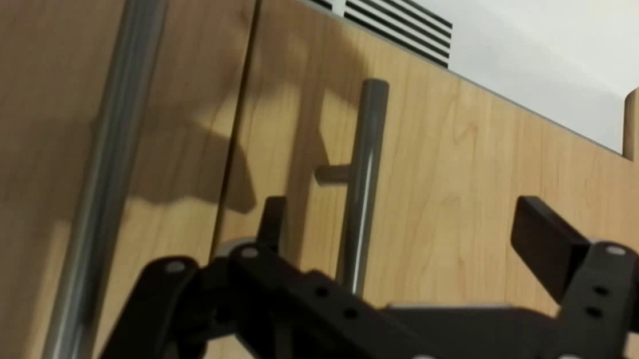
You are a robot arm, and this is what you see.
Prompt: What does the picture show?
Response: A black robot gripper is in front of light wooden cabinet panels with grey metal bar handles, with a white surface and a dark-slotted vent at the top.

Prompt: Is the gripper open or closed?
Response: The gripper is open.

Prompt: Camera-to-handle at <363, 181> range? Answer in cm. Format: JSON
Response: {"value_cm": 16.6}

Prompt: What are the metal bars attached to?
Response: The light wooden panels

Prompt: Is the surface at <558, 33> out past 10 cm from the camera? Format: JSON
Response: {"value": true}

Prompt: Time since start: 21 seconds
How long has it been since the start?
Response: It has been 21 seconds since the start.

